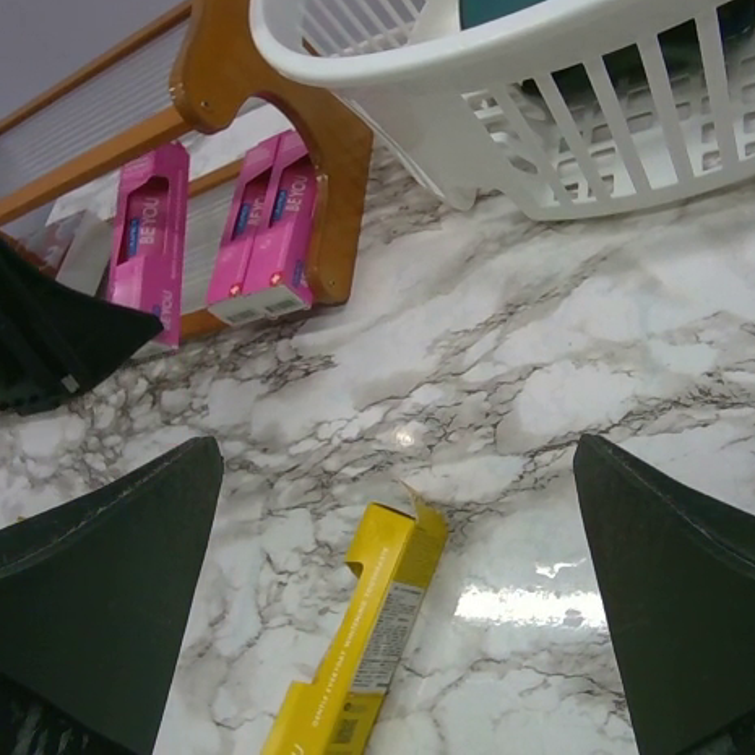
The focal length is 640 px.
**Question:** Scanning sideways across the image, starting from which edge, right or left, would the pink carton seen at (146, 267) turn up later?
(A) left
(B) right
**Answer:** B

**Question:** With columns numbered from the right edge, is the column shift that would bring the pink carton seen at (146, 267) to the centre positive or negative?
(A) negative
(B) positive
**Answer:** A

